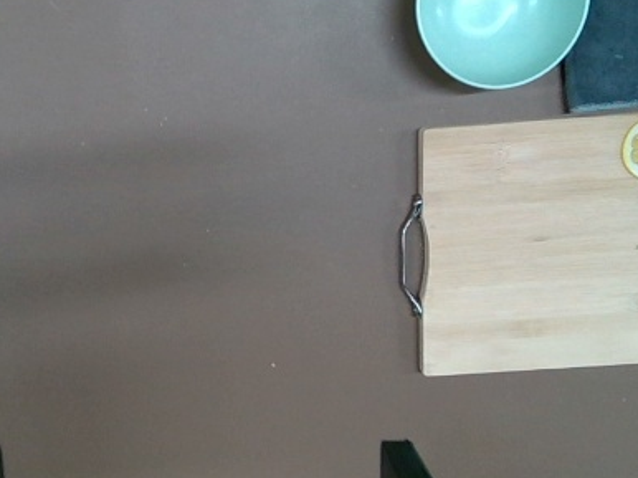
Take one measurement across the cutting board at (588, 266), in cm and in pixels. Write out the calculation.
Physical span ≈ 23.7 cm
Opposite edges: (580, 115), (594, 365)
Apparent span = sqrt((594 - 580)^2 + (365 - 115)^2) = 250 px
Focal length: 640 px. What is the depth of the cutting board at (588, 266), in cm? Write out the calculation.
Distance = focal length * physical span / apparent span = 640 * 23.7 / 250 = 60.7 cm
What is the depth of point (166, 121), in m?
0.565
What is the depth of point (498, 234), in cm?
57.3
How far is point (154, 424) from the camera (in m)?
0.637
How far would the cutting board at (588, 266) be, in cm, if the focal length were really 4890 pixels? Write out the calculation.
Distance = focal length * physical span / apparent span = 4890 * 23.7 / 250 = 463.6 cm
